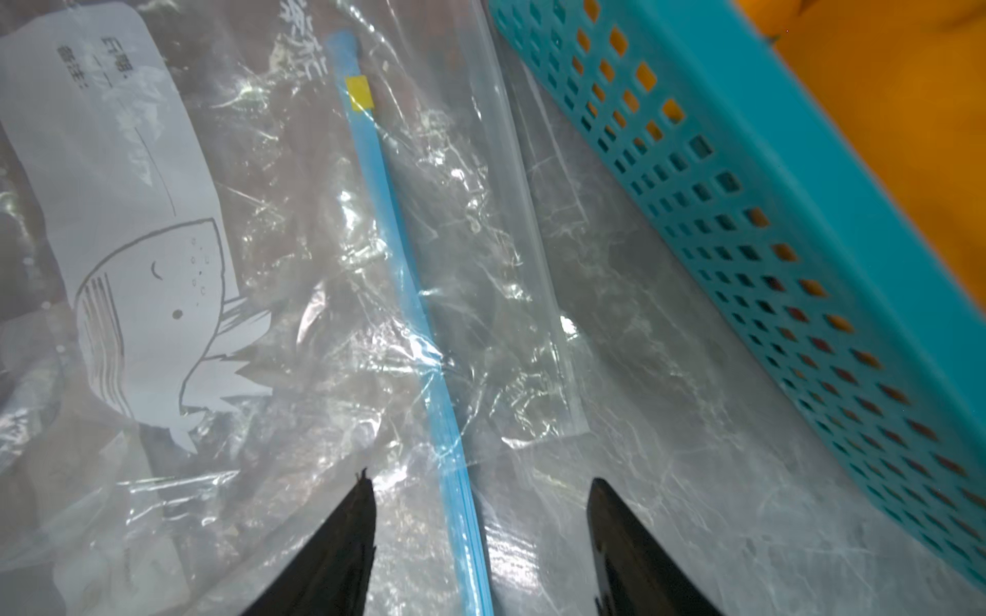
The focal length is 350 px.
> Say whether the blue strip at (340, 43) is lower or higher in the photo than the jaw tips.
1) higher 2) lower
1)
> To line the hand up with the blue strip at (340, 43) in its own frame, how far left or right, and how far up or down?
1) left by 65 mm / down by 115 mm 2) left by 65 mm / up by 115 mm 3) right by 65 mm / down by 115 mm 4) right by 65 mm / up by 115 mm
2)
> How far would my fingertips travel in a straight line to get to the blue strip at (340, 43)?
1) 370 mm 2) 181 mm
2)
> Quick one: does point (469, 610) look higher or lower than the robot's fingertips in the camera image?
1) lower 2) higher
1)
